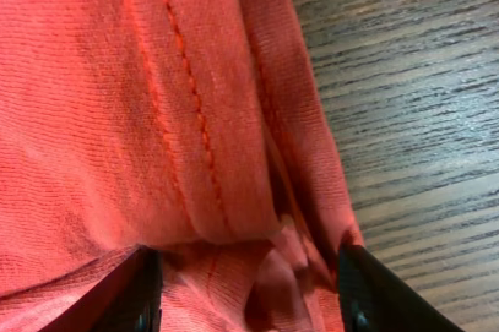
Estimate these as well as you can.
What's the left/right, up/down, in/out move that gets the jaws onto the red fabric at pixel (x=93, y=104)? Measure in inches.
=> 1.2 in left / 1.7 in up / 0.2 in back
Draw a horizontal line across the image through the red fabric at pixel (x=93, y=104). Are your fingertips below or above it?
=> below
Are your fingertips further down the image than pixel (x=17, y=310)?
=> no
